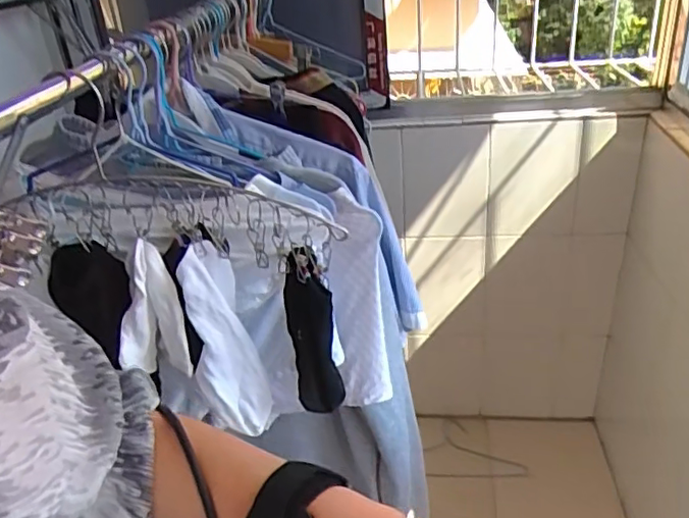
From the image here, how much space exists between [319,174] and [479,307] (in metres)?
0.933

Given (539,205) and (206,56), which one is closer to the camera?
(206,56)

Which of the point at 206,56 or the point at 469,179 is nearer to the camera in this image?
the point at 206,56

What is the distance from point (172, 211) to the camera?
604 mm

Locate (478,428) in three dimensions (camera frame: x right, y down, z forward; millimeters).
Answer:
(360, 456, 1659)

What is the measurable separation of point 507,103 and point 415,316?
684 mm

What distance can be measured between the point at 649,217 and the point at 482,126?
0.425m

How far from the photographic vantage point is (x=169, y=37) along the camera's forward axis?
0.731m

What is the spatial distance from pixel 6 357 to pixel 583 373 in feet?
5.124

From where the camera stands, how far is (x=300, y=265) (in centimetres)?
60.4

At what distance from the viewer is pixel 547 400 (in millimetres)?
1635

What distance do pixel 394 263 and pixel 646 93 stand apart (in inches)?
31.17

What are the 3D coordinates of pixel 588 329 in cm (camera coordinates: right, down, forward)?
(62.2, 18.1, 157.4)

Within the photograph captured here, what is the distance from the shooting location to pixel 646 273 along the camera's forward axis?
4.799 ft

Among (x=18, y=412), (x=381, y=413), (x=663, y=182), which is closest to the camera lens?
(x=18, y=412)

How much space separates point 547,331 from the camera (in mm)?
1586

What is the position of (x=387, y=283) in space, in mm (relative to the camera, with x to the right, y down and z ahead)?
(54, 31, 776)

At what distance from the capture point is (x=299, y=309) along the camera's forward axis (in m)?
0.639

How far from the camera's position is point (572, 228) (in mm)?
1440

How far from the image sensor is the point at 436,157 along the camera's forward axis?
139.8cm

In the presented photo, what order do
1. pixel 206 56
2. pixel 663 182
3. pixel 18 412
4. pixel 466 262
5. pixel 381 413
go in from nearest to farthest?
pixel 18 412, pixel 381 413, pixel 206 56, pixel 663 182, pixel 466 262

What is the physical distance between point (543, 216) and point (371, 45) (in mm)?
552

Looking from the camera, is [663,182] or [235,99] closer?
[235,99]
